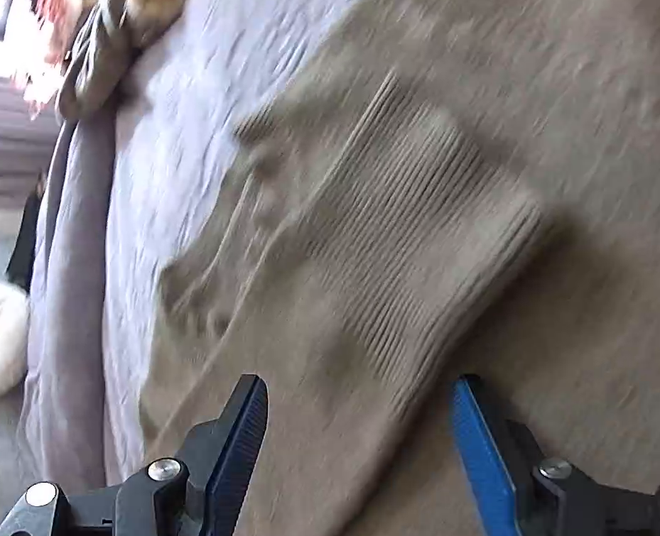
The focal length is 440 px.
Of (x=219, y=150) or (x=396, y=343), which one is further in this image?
(x=219, y=150)

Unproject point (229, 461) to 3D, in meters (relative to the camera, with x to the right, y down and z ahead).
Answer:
(-0.022, 0.040, 0.084)

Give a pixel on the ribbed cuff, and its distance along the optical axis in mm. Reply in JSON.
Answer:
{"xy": [409, 231], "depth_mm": 123}

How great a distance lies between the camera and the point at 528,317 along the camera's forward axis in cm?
10.4

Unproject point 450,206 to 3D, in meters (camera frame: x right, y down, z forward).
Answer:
(0.033, -0.017, 0.115)

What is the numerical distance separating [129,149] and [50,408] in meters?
0.383

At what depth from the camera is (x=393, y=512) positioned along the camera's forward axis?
4.96 inches

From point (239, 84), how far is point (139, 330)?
240mm

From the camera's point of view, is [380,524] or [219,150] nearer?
[380,524]

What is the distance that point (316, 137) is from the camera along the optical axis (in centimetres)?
16.4

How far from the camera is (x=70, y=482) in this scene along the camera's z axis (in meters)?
0.500

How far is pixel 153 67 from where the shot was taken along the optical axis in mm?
398

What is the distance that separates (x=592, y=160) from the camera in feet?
0.304

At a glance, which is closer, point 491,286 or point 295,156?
point 491,286

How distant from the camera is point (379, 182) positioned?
0.131 m

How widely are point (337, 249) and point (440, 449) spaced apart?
0.231ft

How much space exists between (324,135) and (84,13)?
3.723 ft

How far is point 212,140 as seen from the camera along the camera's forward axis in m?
0.261
